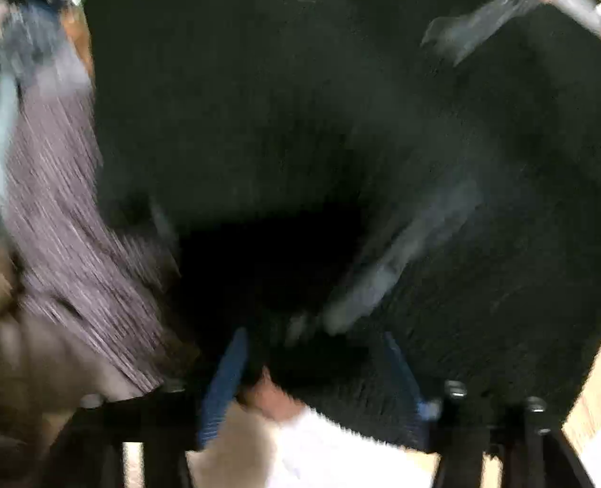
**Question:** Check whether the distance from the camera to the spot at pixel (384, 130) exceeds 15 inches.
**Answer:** nope

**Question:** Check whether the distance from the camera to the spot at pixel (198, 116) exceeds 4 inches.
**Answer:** yep

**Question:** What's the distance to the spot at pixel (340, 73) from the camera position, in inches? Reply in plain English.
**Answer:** About 6.5 inches from the camera.

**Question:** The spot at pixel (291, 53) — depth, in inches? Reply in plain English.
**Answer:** I'd estimate 6.6 inches.

